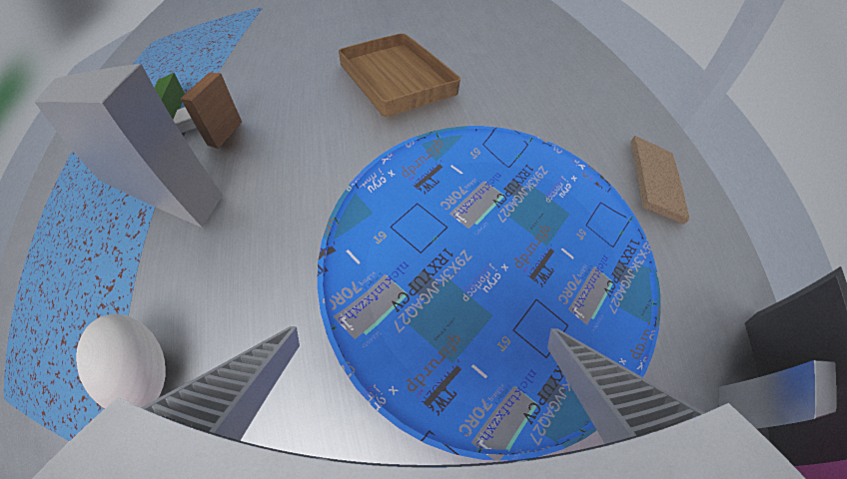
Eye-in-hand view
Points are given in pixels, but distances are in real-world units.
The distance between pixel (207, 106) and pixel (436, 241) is 23.3 centimeters.
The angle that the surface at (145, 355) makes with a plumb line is 11 deg.
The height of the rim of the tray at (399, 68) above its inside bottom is 1.7 centimeters.
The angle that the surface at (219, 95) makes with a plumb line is 0 deg.
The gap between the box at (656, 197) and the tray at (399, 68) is 19.8 centimeters.
